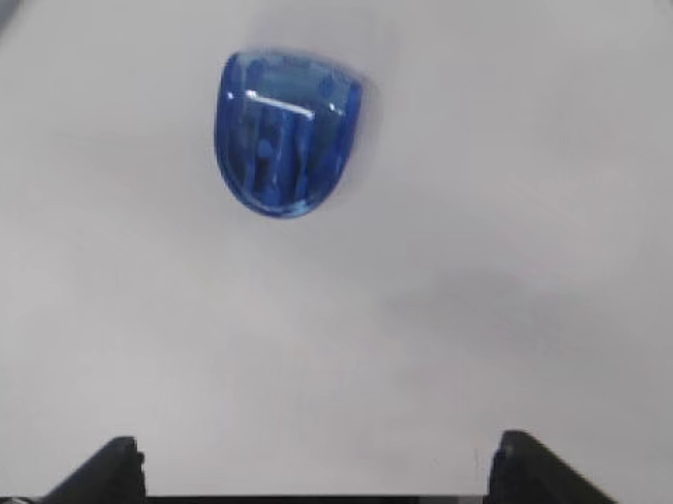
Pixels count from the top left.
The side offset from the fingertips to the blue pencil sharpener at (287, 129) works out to 0.005 m to the left.
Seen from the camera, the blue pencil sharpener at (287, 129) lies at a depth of 0.181 m.
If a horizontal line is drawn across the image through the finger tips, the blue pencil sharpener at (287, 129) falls above it.
